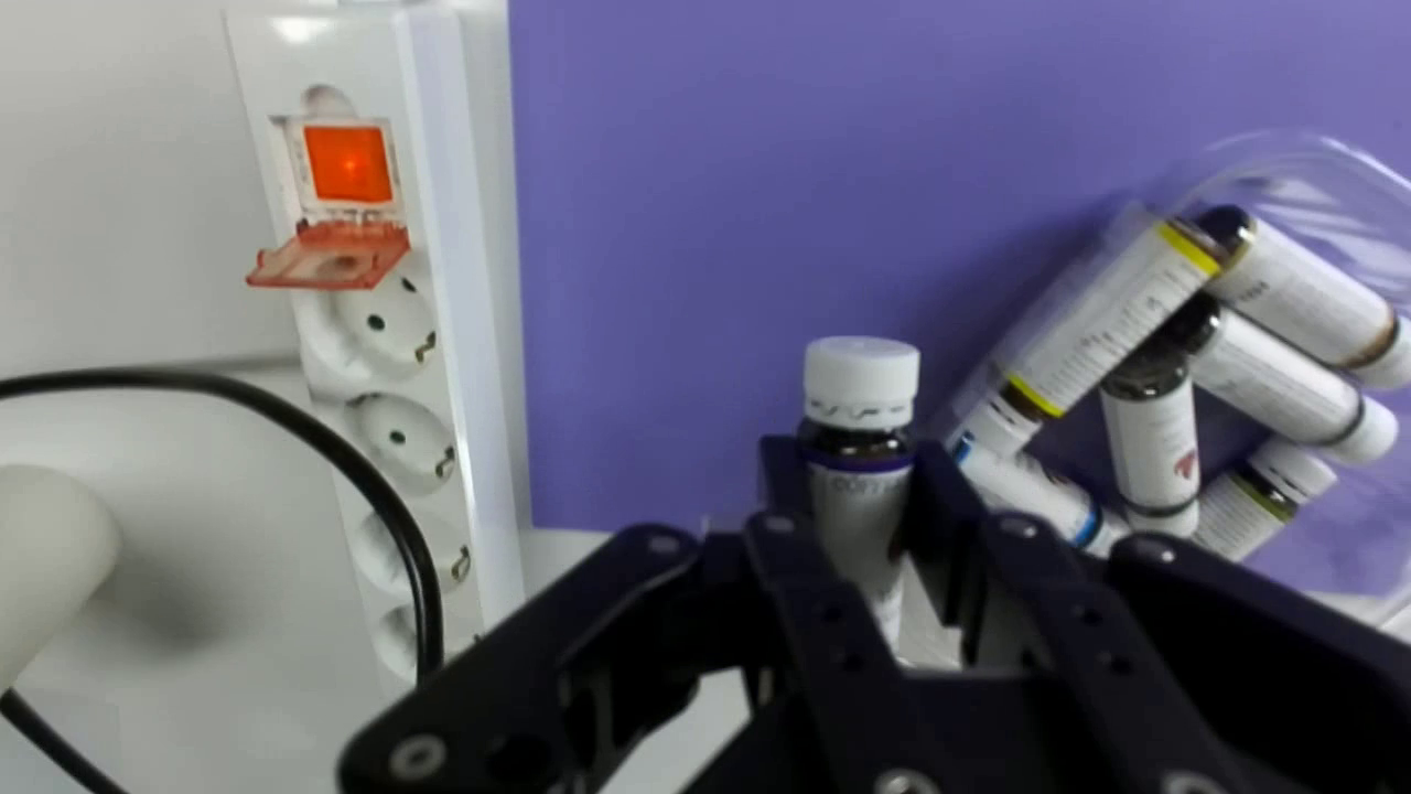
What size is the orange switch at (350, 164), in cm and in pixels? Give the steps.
Physical span: about 2.2 cm
Endpoints: (310, 164), (387, 164)
Span in the image = 387 - 310 = 77 px
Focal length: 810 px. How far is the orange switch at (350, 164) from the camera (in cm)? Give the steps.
Distance from the camera = focal length * physical span / span in the image = 810 * 2.2 / 77 = 23.1 cm
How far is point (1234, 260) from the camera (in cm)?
22.7
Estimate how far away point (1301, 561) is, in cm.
29.7
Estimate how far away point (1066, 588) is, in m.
0.10
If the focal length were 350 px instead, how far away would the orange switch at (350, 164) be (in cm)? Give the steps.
Distance from the camera = focal length * physical span / span in the image = 350 * 2.2 / 77 = 10.0 cm
